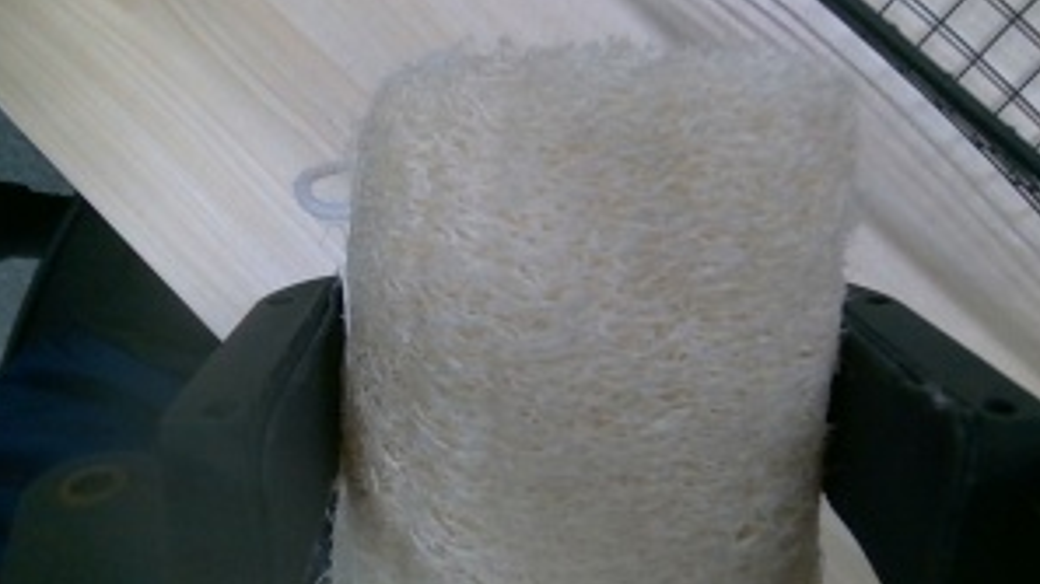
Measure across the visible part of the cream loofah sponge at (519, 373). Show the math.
Real size ~ 5.1 cm
Edges: (348, 363), (823, 393)
Apparent size = sqrt((823 - 348)**2 + (393 - 363)**2) = 476 px
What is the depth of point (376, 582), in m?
0.085
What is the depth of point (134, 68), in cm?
27.7
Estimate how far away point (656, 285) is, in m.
0.073
